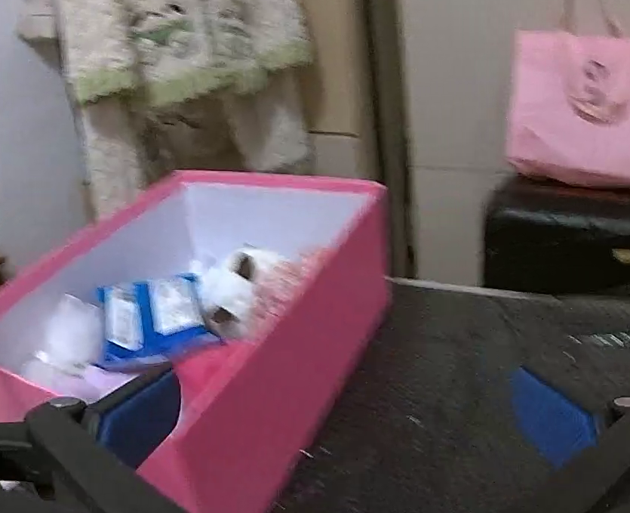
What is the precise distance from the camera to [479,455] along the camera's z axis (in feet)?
1.06

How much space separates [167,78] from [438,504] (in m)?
0.93

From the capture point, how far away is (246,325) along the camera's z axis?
410 millimetres

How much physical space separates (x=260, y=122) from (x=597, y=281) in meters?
0.85

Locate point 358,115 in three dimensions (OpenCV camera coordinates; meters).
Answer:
(0.103, -0.343, 1.338)

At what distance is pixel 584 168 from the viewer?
2.914ft

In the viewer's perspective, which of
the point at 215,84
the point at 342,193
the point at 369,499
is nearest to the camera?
the point at 369,499

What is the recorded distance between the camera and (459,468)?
0.32m

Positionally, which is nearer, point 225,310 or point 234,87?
point 225,310

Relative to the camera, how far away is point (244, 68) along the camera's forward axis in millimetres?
1148

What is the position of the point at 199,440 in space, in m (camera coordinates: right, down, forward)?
(-0.051, 0.080, 0.232)

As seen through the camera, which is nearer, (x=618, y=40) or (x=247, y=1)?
(x=618, y=40)

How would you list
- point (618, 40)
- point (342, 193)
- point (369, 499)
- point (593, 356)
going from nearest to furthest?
point (369, 499), point (593, 356), point (342, 193), point (618, 40)

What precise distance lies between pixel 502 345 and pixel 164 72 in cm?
84.3

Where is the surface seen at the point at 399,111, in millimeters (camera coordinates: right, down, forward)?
(187, -322, 1216)

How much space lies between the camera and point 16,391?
268 mm

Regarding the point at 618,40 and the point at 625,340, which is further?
the point at 618,40

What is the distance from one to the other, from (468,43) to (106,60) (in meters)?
0.69

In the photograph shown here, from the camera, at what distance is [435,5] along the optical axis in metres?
1.02

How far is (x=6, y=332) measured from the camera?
1.132ft

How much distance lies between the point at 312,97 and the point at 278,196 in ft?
3.12

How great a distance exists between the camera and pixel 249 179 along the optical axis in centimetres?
49.0

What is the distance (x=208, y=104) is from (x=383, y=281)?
1114mm
